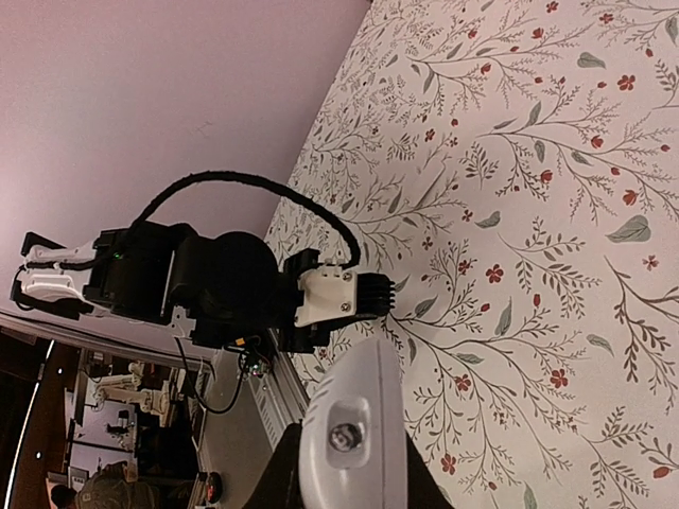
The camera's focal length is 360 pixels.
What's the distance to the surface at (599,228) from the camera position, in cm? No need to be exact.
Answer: Around 21 cm.
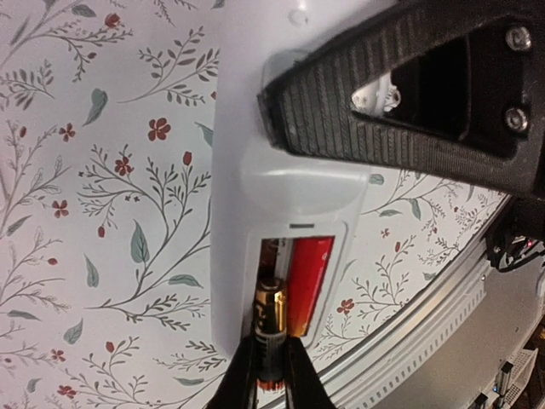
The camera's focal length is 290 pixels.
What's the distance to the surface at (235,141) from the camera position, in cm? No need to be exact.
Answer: Around 6 cm.
